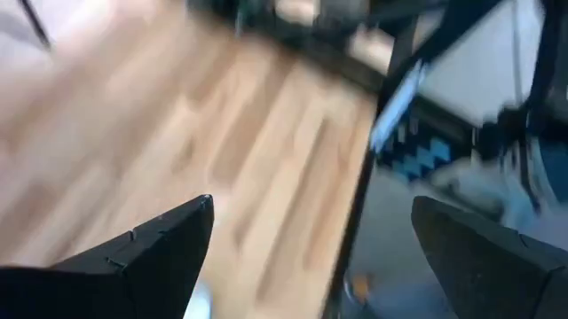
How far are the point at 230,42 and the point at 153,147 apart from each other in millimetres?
252

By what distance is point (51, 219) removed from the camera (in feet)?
1.11

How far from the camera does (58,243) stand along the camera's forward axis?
1.086 feet

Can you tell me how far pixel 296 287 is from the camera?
39.7cm

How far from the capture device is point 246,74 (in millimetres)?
515

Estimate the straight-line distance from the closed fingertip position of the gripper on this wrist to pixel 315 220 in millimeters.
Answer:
346

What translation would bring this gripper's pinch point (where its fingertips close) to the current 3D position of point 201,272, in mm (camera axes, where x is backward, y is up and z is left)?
(-258, -123, 118)

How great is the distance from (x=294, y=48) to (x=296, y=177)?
0.28 m

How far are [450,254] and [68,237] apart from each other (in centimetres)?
40.1

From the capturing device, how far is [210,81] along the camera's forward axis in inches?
19.07

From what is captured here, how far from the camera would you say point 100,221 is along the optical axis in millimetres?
354

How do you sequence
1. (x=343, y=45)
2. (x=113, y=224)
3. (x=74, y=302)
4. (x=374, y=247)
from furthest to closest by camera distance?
(x=343, y=45) → (x=374, y=247) → (x=113, y=224) → (x=74, y=302)

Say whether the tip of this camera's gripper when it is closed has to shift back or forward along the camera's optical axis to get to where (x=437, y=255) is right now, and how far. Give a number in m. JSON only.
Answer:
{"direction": "back", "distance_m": 0.019}

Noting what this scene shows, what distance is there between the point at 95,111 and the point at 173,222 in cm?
41.4

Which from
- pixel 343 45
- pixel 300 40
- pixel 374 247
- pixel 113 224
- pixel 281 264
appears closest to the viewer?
pixel 113 224

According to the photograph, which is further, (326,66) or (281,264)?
(326,66)

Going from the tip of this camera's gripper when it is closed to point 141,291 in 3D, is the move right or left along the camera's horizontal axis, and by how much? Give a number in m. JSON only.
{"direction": "left", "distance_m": 0.043}

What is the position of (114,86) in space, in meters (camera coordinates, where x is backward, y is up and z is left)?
(-0.429, 0.114, 0.259)

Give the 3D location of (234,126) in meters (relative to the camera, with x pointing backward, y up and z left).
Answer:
(-0.466, 0.058, 0.083)

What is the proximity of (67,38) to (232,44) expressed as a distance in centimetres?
25.6

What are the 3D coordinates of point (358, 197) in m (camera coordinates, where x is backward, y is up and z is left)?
(-0.486, -0.060, -0.122)

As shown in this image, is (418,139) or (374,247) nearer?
(374,247)

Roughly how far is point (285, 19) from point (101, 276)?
60.5 centimetres

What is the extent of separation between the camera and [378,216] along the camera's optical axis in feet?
1.66

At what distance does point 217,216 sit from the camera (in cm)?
40.1

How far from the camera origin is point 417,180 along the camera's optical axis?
2.375ft

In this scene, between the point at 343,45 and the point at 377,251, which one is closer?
the point at 377,251
